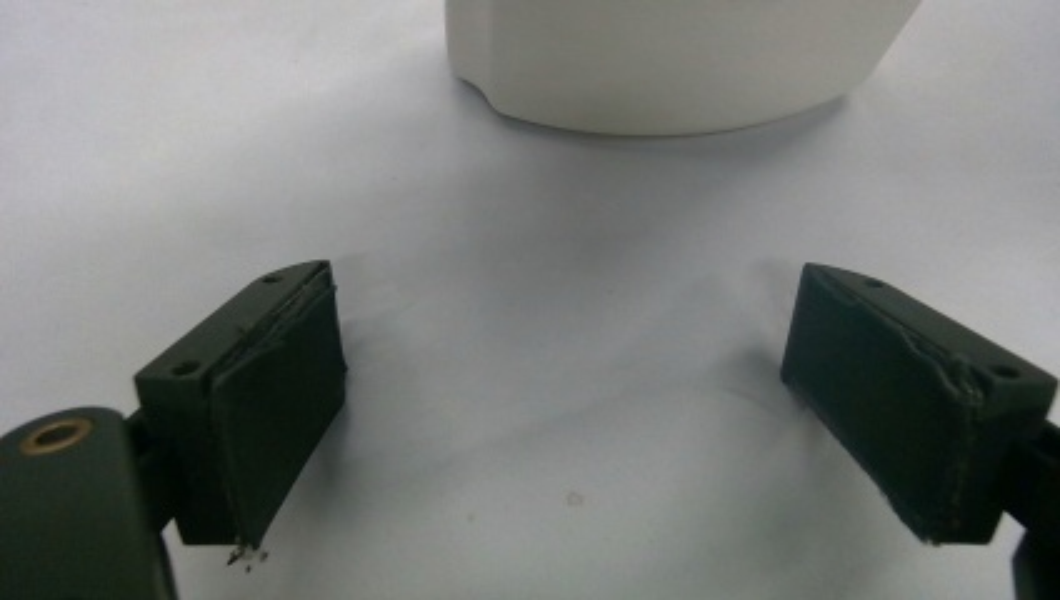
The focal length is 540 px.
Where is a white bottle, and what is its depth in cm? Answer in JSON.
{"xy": [633, 68], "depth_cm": 10.8}
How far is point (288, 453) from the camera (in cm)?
7.5
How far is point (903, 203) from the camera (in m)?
0.120
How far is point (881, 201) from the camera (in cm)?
12.0
